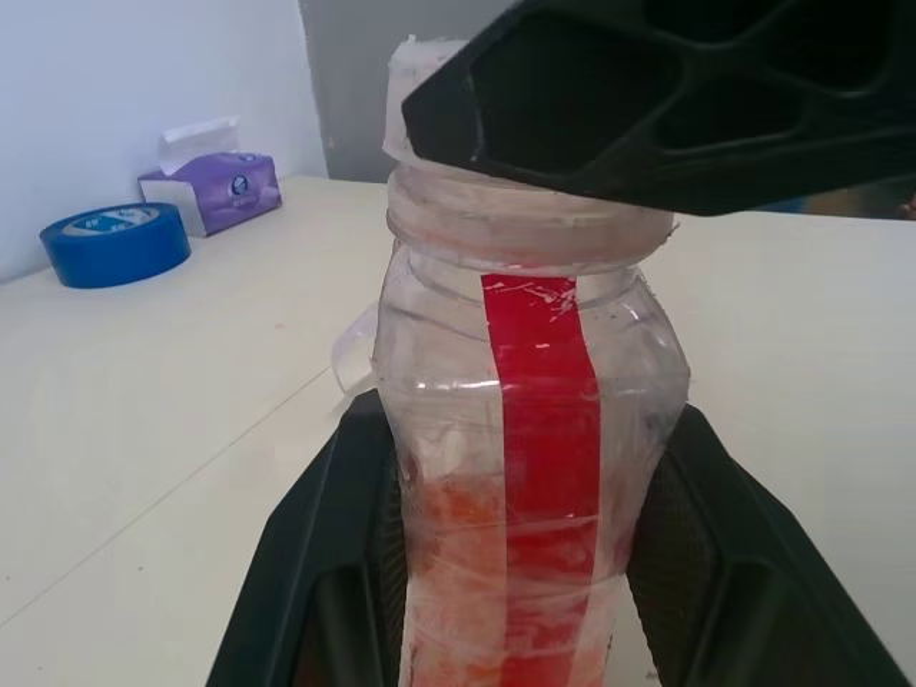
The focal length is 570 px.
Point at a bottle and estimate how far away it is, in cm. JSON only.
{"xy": [533, 375], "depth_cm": 6.2}
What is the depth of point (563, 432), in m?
0.063
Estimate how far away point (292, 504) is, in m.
0.066
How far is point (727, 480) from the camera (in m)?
0.065
